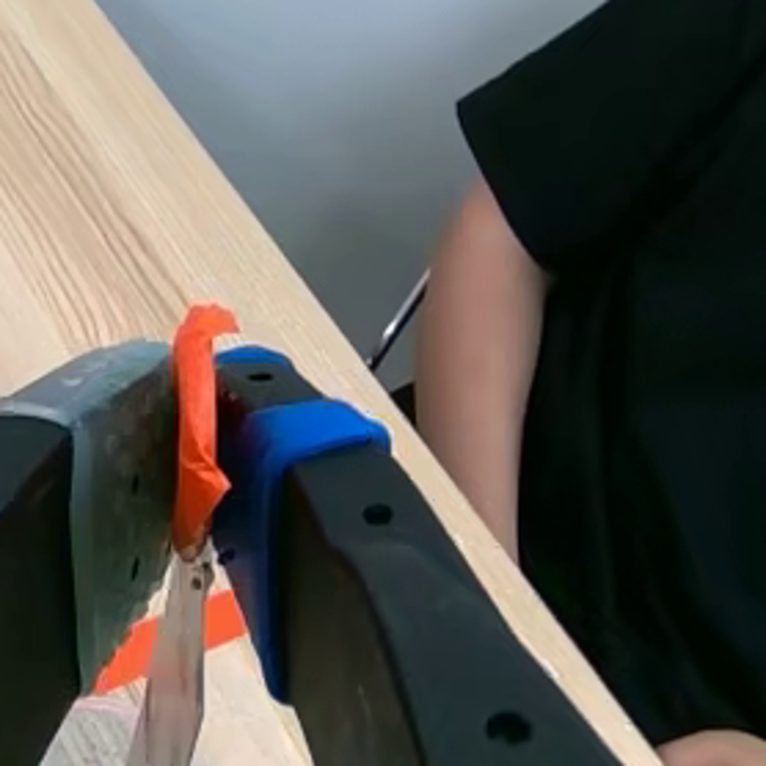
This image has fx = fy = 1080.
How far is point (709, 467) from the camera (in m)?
0.632
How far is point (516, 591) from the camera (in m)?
0.510
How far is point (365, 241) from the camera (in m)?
1.012
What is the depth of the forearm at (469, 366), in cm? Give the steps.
Real size ≈ 7.3 cm
Opposite edges: (420, 361), (529, 374)
Apparent size = √((529 − 420)² + (374 − 361)²) = 110 px
Depth = focal length × real size ÷ apparent size = 1080 × 7.3 ÷ 110 = 71.7 cm
